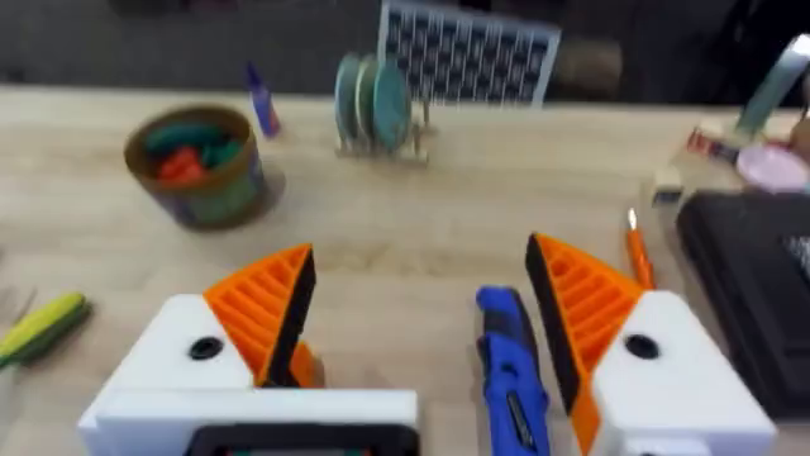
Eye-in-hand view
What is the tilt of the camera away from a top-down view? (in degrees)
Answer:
38 degrees
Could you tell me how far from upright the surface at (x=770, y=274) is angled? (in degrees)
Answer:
88 degrees
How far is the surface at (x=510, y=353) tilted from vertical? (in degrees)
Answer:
82 degrees
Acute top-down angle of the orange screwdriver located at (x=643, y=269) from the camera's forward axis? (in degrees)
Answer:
9 degrees
